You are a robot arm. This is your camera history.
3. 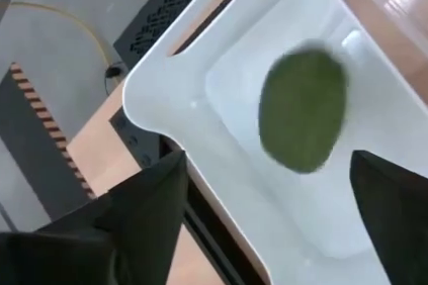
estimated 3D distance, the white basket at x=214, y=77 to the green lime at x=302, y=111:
7.5 centimeters
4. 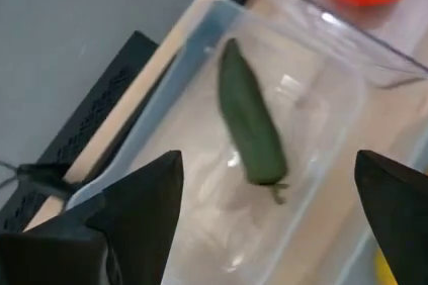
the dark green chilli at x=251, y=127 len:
13.9 centimeters
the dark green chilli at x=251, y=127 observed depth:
26.4 centimeters
